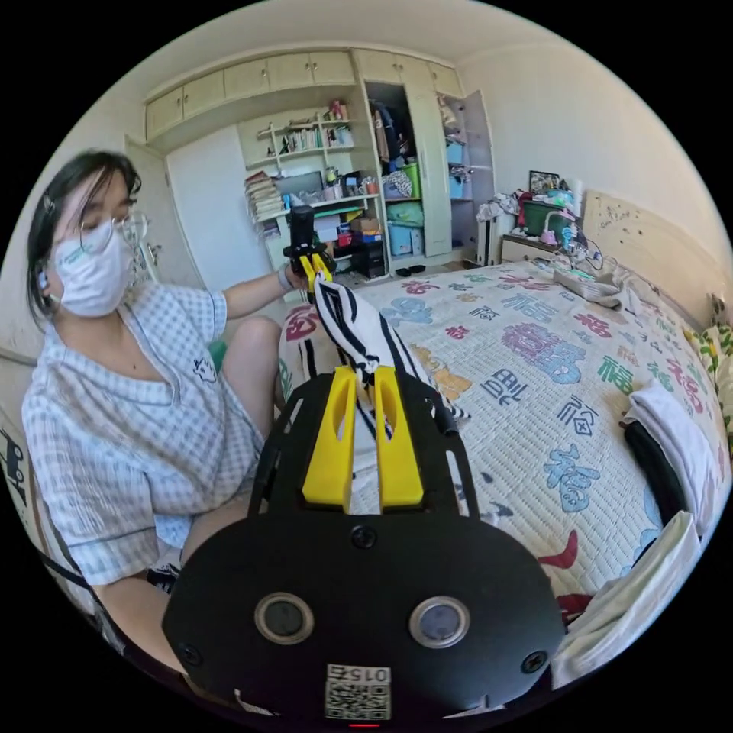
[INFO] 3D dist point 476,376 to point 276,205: 221.2cm
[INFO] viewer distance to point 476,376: 35.3cm
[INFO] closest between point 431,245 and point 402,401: point 402,401
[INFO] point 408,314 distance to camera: 56.0cm
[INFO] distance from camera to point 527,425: 26.1cm
